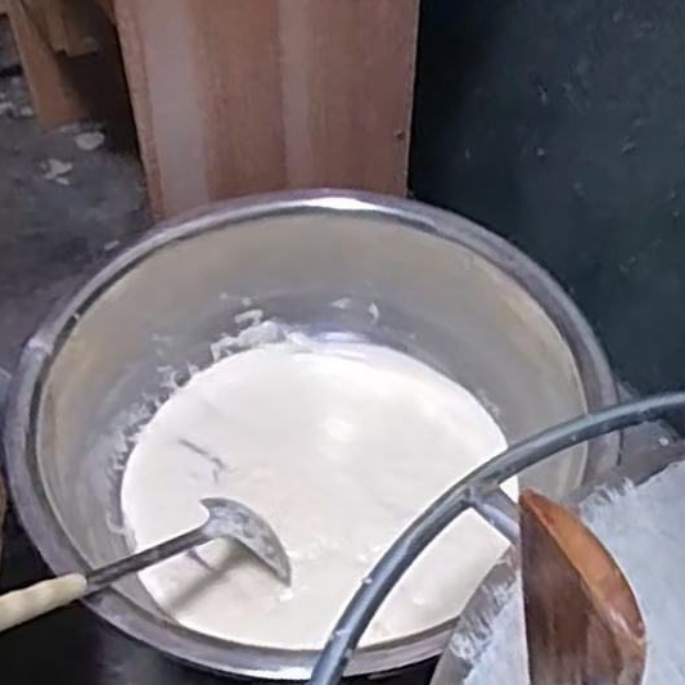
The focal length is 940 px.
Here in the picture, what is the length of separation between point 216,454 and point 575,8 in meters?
0.65

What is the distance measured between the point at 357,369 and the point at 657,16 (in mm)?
514

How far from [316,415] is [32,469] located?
0.33 meters

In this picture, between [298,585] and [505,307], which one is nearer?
[298,585]

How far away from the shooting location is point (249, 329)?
3.598 ft

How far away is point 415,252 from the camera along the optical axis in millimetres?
1027

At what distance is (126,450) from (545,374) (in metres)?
0.46

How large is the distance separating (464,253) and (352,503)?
0.949 ft

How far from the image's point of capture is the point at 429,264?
1.03 m

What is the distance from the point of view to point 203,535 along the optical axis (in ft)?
2.74

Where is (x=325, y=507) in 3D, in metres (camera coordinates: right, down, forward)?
(-0.018, 0.170, 0.967)

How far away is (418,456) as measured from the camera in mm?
988

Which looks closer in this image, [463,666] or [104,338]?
[463,666]

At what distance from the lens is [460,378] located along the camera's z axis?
3.478ft

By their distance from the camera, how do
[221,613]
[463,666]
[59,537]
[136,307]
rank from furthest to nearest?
[136,307] > [221,613] > [59,537] > [463,666]

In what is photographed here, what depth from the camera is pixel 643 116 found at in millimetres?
1138

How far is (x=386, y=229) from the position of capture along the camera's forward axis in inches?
40.28

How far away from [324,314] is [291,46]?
0.30 m

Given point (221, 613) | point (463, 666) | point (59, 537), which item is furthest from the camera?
point (221, 613)

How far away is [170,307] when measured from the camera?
1039mm

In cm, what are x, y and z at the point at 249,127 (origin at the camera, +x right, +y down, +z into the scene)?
(-10.9, -25.1, 110.2)

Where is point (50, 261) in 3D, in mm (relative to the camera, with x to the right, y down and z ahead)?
(-476, -132, 1526)
